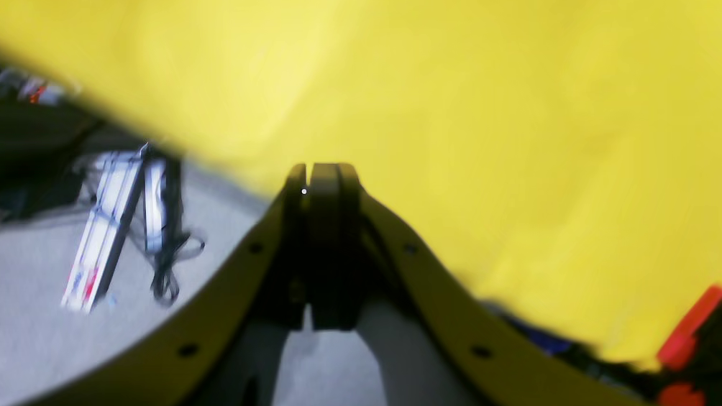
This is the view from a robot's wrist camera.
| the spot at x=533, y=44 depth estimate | 19 centimeters |
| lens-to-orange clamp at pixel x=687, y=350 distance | 24 centimeters |
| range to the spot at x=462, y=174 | 19 centimeters |
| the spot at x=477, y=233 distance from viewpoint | 20 centimeters |
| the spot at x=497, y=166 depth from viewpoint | 19 centimeters |
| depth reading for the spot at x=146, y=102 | 14 centimeters |
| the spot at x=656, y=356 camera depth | 24 centimeters |
